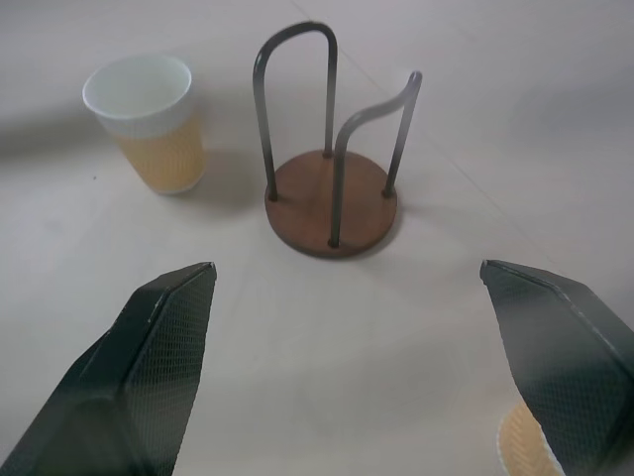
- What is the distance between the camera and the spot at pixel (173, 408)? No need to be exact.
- 7 centimeters.
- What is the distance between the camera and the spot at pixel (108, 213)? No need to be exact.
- 31 centimeters.
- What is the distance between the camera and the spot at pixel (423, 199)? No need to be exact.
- 32 centimeters.
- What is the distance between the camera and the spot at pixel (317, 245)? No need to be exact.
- 29 centimeters.
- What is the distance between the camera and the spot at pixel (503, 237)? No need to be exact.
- 30 centimeters.
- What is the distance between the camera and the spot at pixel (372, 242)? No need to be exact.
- 29 centimeters.
